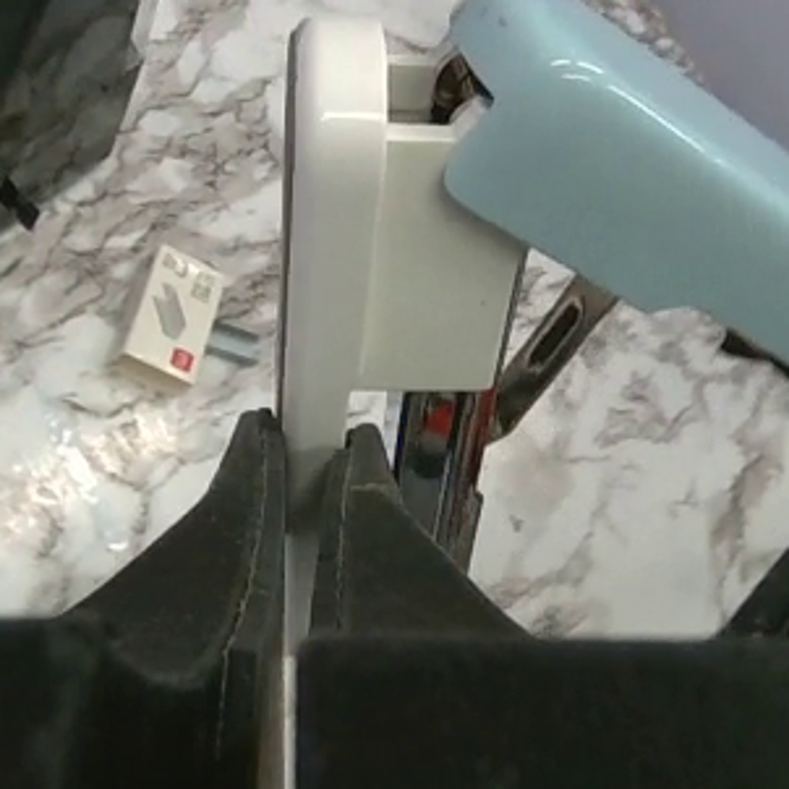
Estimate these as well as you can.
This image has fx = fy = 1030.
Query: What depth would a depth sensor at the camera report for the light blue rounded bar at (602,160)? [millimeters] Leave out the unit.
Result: 110
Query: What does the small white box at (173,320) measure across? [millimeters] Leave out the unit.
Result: 32
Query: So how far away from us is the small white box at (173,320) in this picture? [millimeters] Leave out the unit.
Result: 400
